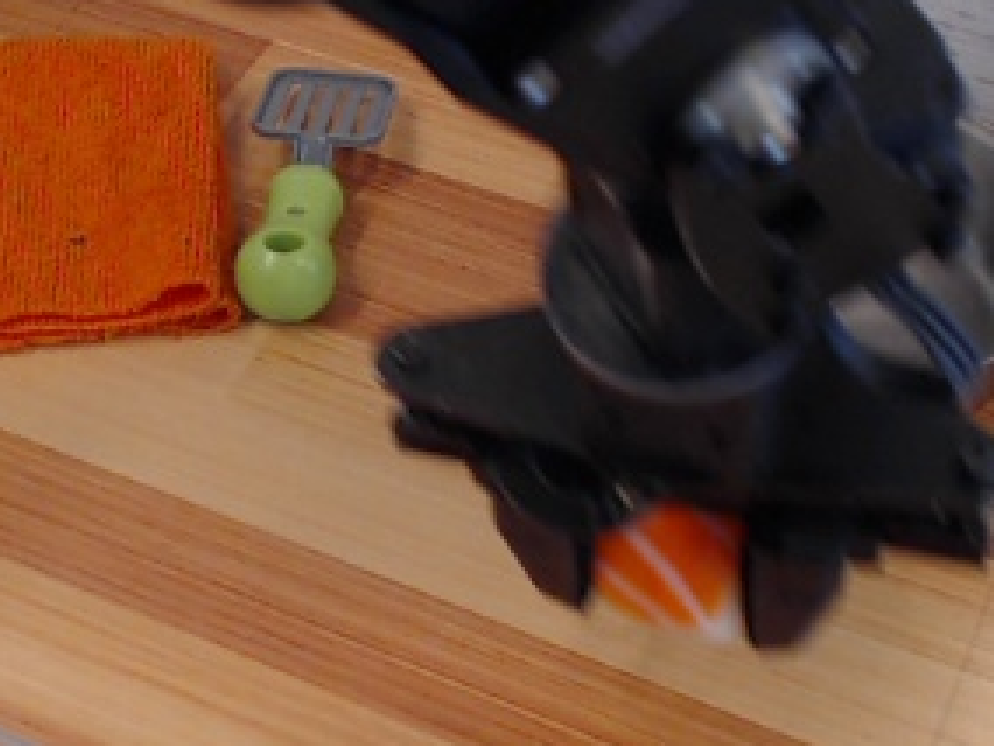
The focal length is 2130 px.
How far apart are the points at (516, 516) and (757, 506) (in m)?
0.04
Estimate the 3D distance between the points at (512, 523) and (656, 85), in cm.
15.0
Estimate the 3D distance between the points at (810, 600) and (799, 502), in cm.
2.3
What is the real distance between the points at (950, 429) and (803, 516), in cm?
2.8
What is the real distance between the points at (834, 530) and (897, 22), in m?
0.10
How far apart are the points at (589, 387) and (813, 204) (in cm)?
5.6
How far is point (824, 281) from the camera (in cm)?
27.4
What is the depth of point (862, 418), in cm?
33.4
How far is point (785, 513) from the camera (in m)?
0.35
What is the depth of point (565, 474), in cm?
35.6
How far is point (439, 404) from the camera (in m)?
0.35
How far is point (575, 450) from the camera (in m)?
0.34
